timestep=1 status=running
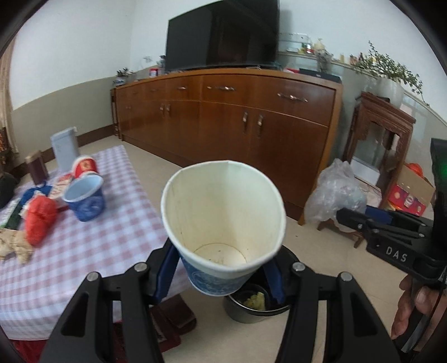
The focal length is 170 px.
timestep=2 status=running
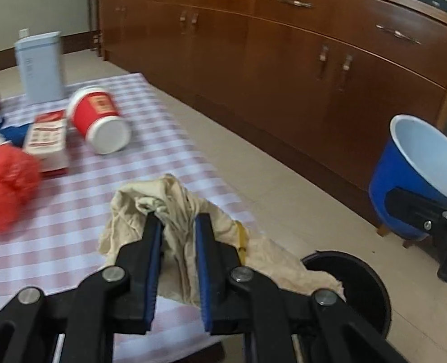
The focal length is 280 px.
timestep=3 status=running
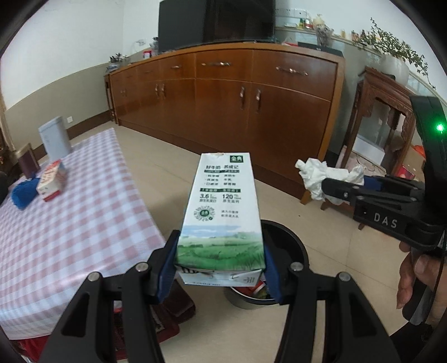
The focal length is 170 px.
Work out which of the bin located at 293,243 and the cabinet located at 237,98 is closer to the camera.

The bin.

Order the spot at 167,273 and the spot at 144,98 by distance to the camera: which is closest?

The spot at 167,273.

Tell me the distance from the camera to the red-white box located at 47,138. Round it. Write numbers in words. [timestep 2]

Twenty-eight centimetres.

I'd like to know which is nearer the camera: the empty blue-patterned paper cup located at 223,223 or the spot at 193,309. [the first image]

The empty blue-patterned paper cup located at 223,223.

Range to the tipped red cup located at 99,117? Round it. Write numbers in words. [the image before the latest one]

Twenty-nine centimetres.

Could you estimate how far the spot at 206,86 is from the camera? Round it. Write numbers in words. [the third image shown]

Eighty-four centimetres.

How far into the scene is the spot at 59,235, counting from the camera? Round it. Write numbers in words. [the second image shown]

Twenty-two centimetres.

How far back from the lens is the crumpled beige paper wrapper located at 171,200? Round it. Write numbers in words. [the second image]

Twelve centimetres.

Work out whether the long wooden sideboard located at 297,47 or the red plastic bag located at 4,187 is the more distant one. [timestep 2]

The long wooden sideboard.

